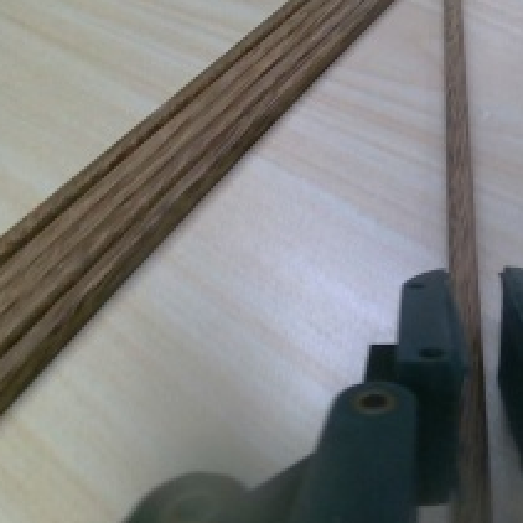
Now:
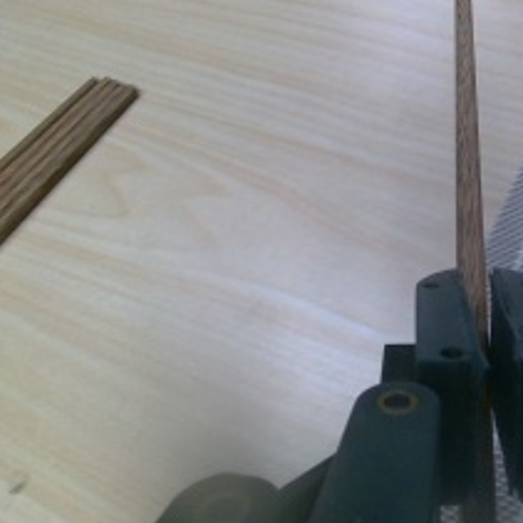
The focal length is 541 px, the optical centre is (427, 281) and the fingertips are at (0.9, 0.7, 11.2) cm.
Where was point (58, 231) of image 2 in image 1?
[363, 96]
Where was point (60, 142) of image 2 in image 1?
out of view
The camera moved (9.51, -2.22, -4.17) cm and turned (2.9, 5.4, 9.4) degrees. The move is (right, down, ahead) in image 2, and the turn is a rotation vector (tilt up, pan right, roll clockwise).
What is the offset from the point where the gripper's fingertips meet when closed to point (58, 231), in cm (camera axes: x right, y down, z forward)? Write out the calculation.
In image 1: (363, 96)
Lens distortion: small
With the camera's turn undone = (363, 96) rotated by (-2.9, -5.4, -9.4) degrees = (285, 140)
Shift in x = 285 - 58 = 227 px
Pixels from centre = 285 - 427 = -142 px
Depth = (focal length × move right - pixels from centre × move ahead) / shift = (541 × 9.51 - (-142) × (-4.17)) / 227 = (5144.91 - 592.14) / 227 = 4552.77 / 227 = 20.1 cm
Right of the camera ≈ -13.9 cm
Down from the camera ≈ -1.9 cm
From the fingertips = (right, down, depth) - fingertips = (-13.9, -1.9, 20.1) - (0.9, 0.7, 11.2) = (-14.8, -2.6, 8.9) cm
Between the fingers? no
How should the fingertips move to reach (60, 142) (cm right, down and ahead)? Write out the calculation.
In image 1: out of view, so can't triangulate
Depth ≈ 21.7 cm
Right of the camera ≈ -14.9 cm
Down from the camera ≈ -5.7 cm
From the fingertips = (right, down, depth) - fingertips = (-14.9, -5.7, 21.7) - (0.9, 0.7, 11.2) = (-15.8, -6.4, 10.5) cm
Between the fingers? no
